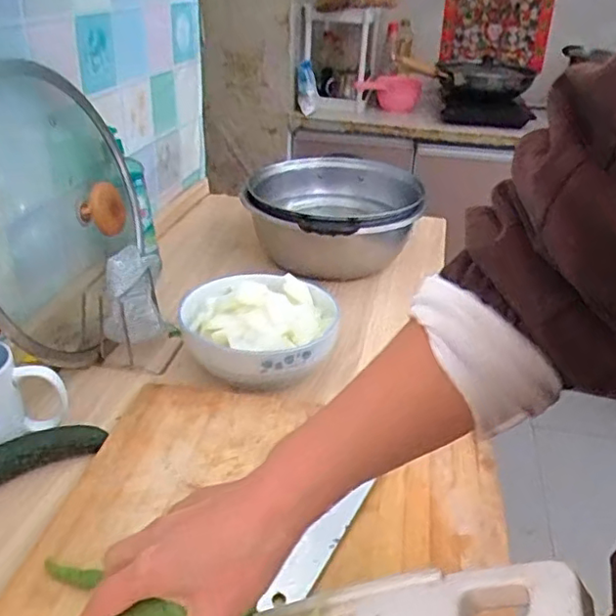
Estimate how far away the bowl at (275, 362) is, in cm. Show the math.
Edges: (180, 329), (338, 329)
Physical size ≈ 18.2 cm
Apparent size = 338 - 180 = 158 px
Focal length ≈ 620 px
Depth = focal length × physical size / apparent size = 620 × 18.2 / 158 = 71.4 cm
